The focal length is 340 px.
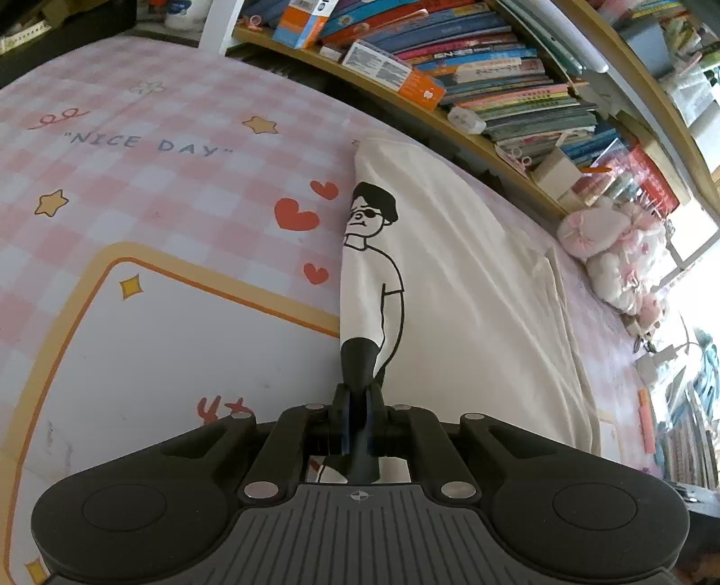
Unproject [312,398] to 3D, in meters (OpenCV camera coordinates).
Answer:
(-0.025, 0.045, 0.168)

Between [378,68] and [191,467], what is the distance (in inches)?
19.14

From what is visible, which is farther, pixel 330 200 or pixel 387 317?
pixel 330 200

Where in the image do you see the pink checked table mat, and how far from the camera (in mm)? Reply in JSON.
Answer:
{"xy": [135, 189], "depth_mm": 179}

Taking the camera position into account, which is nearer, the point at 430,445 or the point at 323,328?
the point at 430,445

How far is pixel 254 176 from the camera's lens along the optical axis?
0.236m

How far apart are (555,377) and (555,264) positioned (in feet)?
0.611

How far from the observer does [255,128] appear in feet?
0.893

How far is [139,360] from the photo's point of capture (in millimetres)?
134

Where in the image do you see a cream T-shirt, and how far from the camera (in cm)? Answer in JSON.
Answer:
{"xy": [473, 288], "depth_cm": 23.9}

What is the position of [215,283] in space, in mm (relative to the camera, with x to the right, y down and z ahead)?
(-81, -15, 175)

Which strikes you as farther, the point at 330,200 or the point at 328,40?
the point at 328,40

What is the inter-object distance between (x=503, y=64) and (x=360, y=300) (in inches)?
18.46

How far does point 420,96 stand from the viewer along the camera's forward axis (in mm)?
403

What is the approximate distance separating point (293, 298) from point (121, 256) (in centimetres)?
10.7

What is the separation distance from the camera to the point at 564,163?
0.433 metres

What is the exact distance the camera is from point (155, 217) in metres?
0.177

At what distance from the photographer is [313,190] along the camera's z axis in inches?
10.14

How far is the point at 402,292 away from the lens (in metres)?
0.212
